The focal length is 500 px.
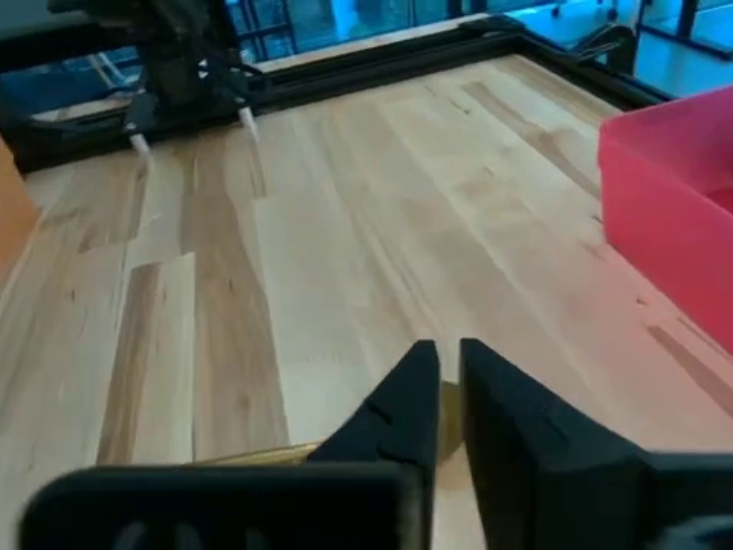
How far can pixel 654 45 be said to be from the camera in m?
2.78

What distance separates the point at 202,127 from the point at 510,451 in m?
0.52

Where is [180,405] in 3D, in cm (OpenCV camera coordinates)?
(-9.1, 6.5, 25.2)

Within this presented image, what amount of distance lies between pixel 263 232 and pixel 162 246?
0.244 feet

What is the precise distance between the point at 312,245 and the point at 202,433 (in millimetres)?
143

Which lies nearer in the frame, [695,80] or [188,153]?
[188,153]

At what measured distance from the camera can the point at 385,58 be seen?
0.56 meters

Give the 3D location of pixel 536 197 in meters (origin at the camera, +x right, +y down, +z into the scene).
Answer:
(0.118, -0.053, 0.333)

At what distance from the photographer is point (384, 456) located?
0.06 m

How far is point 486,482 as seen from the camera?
7.8 cm

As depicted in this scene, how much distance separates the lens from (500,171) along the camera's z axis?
1.203 feet

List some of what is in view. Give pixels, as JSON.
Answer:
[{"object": "gold handle", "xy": [248, 456]}]

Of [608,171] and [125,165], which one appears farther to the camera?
[125,165]

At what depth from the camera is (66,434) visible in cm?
25.1

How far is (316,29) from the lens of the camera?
3.10m

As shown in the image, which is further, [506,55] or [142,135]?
[506,55]

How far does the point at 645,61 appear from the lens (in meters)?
2.63

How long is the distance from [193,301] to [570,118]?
335 millimetres
